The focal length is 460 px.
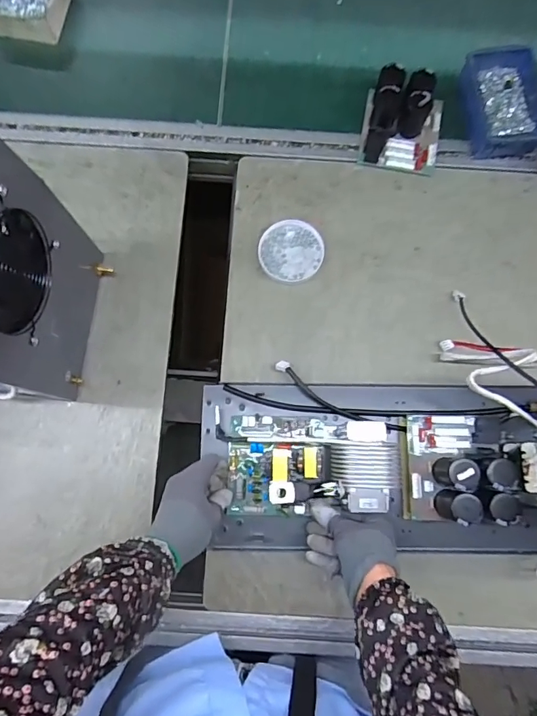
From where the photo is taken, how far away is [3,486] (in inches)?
22.75

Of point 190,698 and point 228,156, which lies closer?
point 190,698

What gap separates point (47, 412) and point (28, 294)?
0.677 feet

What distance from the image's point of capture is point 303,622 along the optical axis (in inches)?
21.96

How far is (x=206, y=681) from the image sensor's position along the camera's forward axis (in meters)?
0.411

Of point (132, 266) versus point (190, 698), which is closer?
point (190, 698)

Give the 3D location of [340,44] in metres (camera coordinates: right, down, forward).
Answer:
(0.110, -0.478, 0.708)

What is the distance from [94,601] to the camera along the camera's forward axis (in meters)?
0.366

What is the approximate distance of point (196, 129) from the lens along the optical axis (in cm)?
67.9

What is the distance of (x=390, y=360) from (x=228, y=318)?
0.736 ft

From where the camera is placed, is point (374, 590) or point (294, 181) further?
point (294, 181)

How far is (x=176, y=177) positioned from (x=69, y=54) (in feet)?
0.906

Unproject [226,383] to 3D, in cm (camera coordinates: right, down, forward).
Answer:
(-5.3, 3.3, 58.9)

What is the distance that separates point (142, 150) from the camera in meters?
0.670

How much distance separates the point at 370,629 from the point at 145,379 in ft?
1.254

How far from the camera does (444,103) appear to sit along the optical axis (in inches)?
27.85

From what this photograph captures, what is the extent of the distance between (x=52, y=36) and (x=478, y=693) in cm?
168.2

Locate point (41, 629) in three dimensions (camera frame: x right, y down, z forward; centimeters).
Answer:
(-15.9, 19.1, 32.5)

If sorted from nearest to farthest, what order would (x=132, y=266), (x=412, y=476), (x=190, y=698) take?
(x=190, y=698)
(x=412, y=476)
(x=132, y=266)

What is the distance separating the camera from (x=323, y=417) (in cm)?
58.7

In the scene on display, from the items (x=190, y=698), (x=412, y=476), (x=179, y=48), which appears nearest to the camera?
(x=190, y=698)

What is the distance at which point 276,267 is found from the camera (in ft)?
2.077

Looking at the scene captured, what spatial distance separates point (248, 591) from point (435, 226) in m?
0.542
